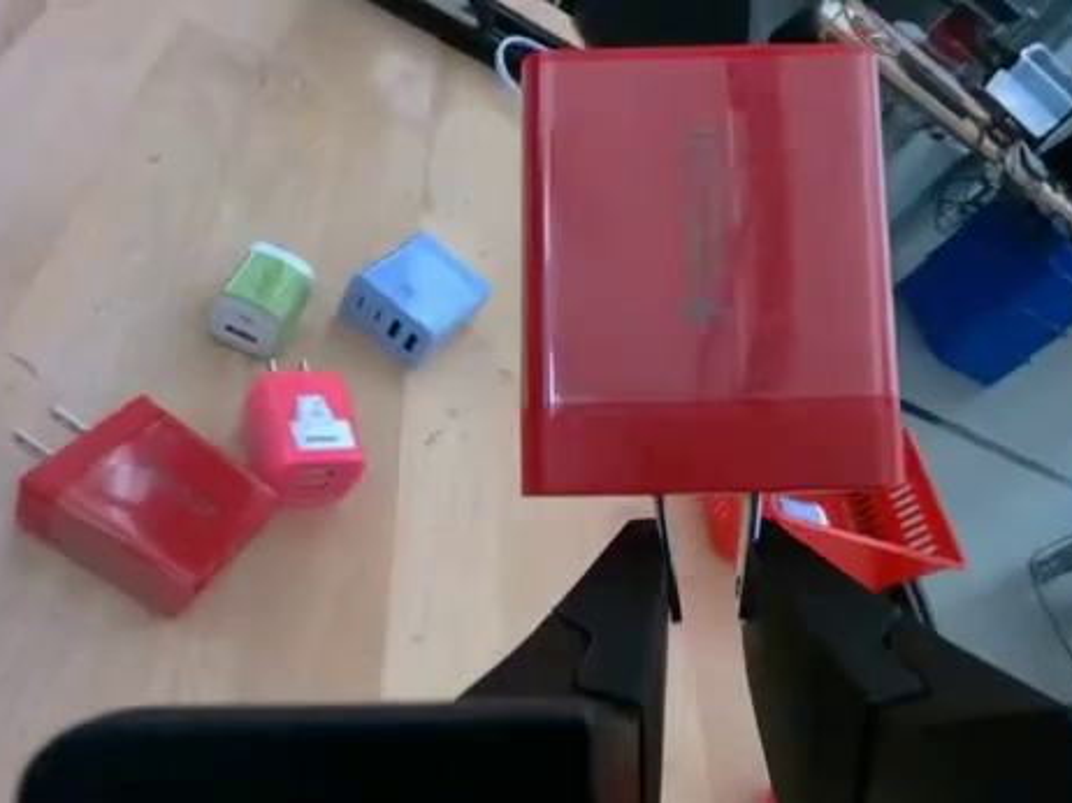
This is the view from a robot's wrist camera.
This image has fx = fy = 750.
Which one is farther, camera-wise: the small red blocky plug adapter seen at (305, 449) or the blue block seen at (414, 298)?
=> The blue block
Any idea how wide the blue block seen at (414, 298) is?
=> 4.6 cm
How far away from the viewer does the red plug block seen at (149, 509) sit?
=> 21.7 cm
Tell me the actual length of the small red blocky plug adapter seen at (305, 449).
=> 4.9 cm
